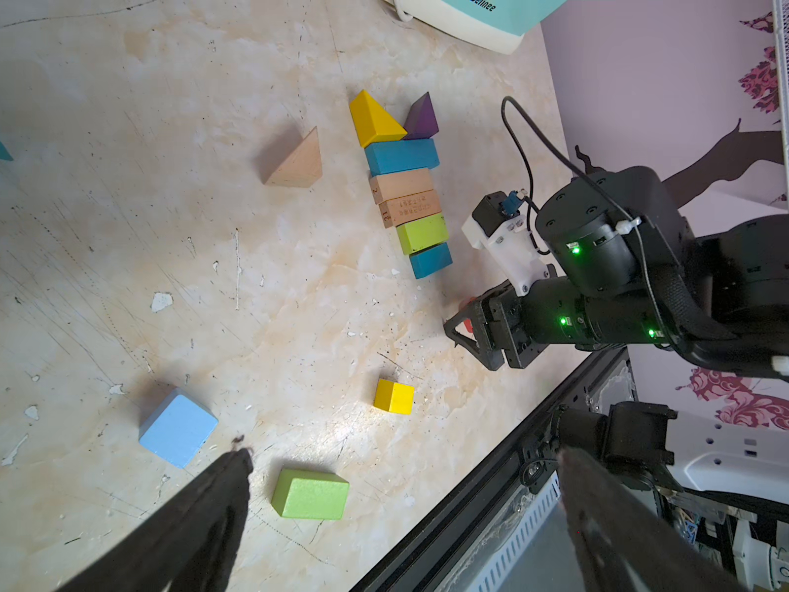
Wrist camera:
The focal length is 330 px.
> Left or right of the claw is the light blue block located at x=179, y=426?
Left
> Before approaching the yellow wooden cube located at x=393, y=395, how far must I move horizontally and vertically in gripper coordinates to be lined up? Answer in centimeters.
0.4 centimeters left; 13.1 centimeters down
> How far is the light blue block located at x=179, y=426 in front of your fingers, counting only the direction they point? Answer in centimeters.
7.7 centimeters
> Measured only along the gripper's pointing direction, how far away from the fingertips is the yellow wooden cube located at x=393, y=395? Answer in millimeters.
161 millimeters
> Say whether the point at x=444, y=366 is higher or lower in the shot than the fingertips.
Higher
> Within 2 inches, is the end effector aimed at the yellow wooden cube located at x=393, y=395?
No
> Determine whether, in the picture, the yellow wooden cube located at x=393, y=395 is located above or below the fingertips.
Above
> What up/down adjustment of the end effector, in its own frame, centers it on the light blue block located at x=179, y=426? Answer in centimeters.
7.2 centimeters down
